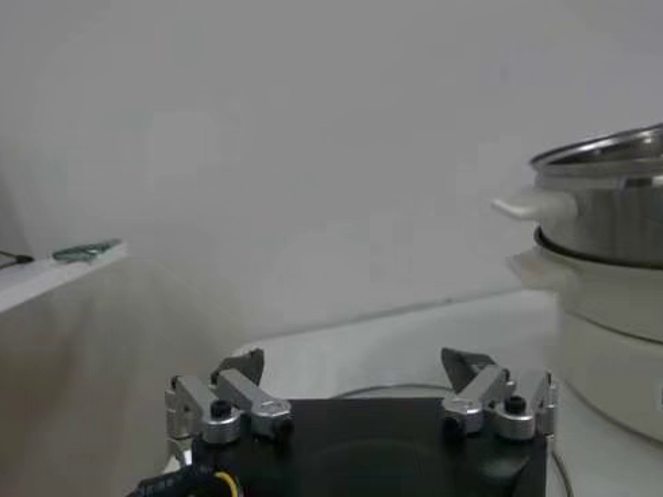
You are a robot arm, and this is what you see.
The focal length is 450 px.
Of pixel (631, 257) and pixel (455, 276), the one farther from the camera is pixel (455, 276).
Seen from the camera, pixel (209, 45) lies at a depth of sixty-four centimetres.
Between pixel (581, 436) and pixel (188, 349), the nearer to the camera turns out to be pixel (581, 436).
Pixel (209, 45) and pixel (631, 257) are fifty-nine centimetres apart.
Pixel (604, 107) lies at roughly sixty-three centimetres from the camera.
Pixel (239, 315) has a depth from the camera of seventy-three centimetres.
